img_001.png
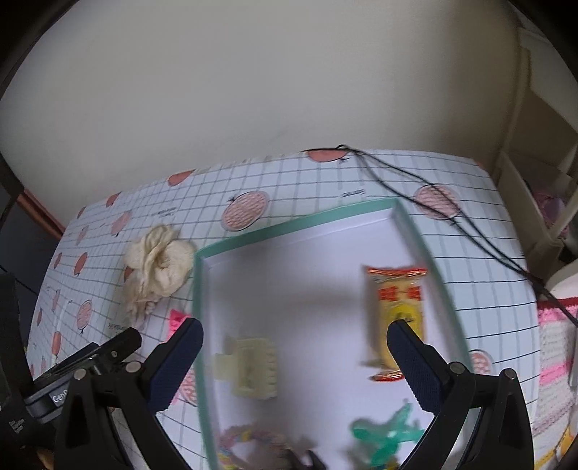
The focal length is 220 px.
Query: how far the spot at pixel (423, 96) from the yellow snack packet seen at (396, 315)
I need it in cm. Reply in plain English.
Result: About 36.4 cm apart.
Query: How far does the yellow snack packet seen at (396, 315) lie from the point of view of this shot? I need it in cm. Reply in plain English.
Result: Roughly 15.8 cm from the viewpoint.
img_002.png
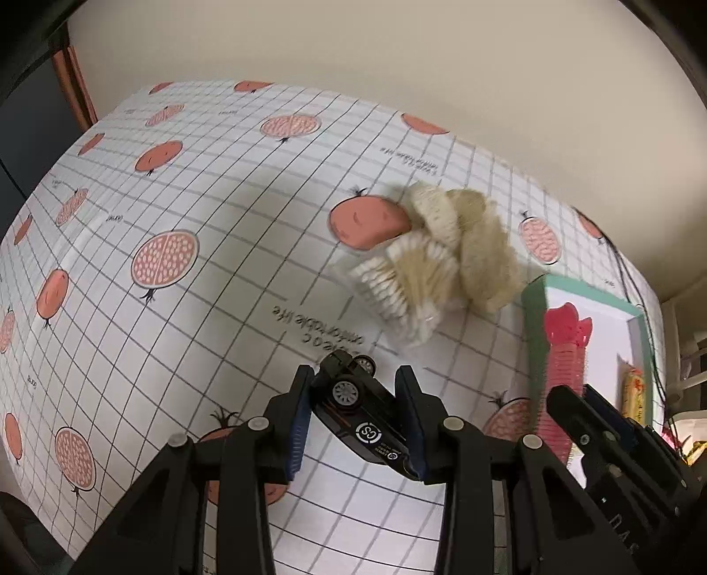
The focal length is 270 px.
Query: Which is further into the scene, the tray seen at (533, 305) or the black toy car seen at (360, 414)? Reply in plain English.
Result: I'd go with the tray.
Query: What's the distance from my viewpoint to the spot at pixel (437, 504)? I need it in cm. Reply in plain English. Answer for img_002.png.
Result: I'd estimate 14.5 cm.
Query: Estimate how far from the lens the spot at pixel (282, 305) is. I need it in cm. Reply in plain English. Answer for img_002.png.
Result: Depth: 19.2 cm.
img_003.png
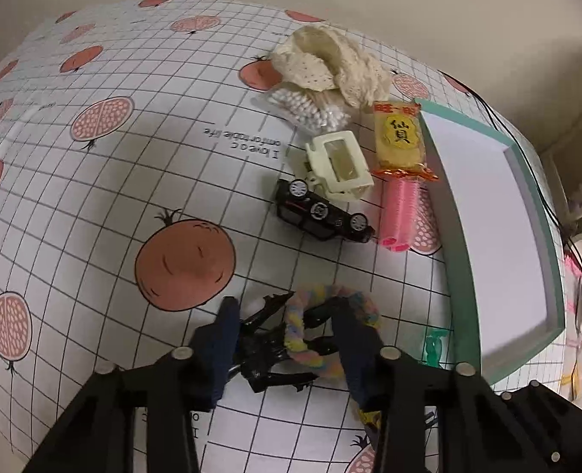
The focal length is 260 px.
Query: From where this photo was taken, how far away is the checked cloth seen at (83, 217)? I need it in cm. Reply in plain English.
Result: 16.1 cm from the camera.
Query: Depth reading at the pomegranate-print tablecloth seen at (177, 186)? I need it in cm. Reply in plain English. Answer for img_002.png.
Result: The camera is 23.1 cm from the pomegranate-print tablecloth seen at (177, 186).
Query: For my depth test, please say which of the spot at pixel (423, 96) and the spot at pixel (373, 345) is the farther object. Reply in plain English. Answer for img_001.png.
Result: That would be the spot at pixel (423, 96).
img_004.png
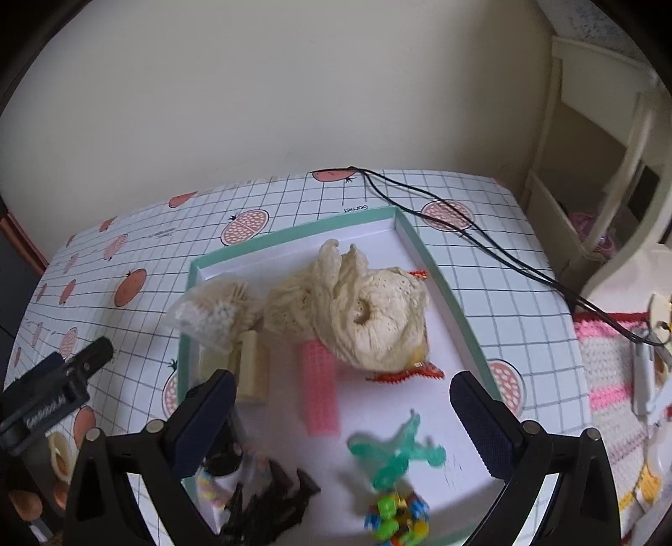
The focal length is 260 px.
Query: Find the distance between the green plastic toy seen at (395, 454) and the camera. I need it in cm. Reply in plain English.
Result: 15.0 cm from the camera.
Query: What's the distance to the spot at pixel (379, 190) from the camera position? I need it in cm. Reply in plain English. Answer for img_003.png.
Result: The spot at pixel (379, 190) sits about 22.1 cm away.
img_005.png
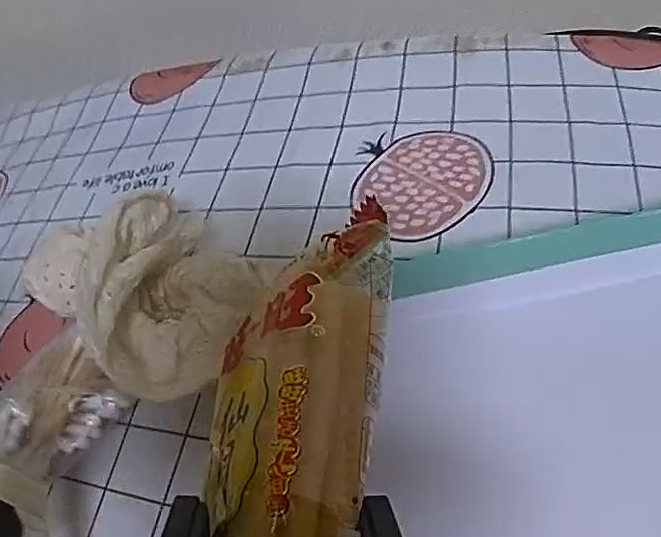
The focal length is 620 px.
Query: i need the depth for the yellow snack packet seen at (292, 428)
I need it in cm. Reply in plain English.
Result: Roughly 11.5 cm from the viewpoint.
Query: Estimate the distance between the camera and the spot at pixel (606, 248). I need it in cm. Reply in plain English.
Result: About 21.7 cm.
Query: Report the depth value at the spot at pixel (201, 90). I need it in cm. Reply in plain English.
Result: The spot at pixel (201, 90) sits about 39.3 cm away.
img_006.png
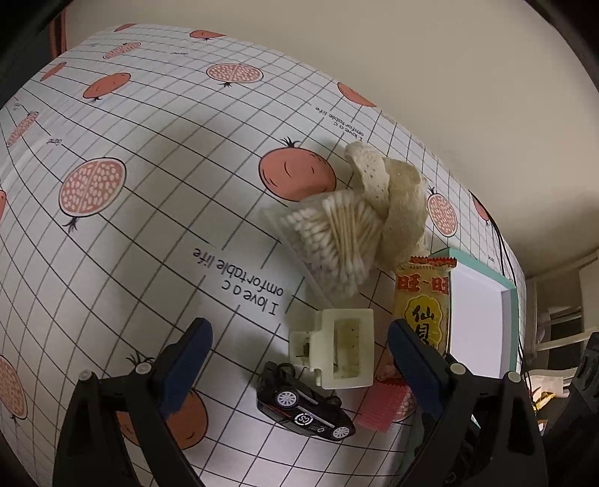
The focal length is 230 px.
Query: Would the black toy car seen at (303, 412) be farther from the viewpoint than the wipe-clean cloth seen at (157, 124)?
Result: No
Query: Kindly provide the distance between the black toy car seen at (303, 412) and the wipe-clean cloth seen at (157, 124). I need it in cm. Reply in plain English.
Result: About 26.2 cm.
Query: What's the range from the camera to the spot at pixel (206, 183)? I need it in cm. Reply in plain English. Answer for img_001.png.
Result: 36.8 cm or so.
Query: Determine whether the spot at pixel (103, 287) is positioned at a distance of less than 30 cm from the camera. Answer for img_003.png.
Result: Yes
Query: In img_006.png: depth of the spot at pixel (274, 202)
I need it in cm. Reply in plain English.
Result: The camera is 17.8 cm from the spot at pixel (274, 202).
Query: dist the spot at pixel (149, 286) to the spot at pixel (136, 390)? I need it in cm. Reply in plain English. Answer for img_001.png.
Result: They're about 20.8 cm apart.
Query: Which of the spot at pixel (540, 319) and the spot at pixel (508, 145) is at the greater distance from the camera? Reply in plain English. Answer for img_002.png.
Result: The spot at pixel (508, 145) is the farther one.
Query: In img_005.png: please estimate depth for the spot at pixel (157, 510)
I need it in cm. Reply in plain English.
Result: That's 21.7 cm.
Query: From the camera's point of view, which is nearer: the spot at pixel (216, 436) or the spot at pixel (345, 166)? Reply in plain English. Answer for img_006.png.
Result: Looks like the spot at pixel (216, 436).
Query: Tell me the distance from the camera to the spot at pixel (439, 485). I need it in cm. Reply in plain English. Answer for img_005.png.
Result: Roughly 19.3 cm from the viewpoint.
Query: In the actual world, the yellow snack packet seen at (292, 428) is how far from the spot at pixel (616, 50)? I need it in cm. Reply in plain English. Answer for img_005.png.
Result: Close to 30.7 cm.
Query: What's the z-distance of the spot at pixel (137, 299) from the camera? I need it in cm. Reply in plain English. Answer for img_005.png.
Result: Close to 22.5 cm.
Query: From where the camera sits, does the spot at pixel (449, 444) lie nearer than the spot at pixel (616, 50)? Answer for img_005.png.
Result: Yes
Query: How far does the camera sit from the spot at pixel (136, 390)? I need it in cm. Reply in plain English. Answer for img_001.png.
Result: I'd say 4.8 cm.
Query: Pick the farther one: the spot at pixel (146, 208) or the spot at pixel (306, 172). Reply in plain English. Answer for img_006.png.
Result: I'd go with the spot at pixel (306, 172).
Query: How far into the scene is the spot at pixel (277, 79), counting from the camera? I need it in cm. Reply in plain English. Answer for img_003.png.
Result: Close to 24.9 cm.
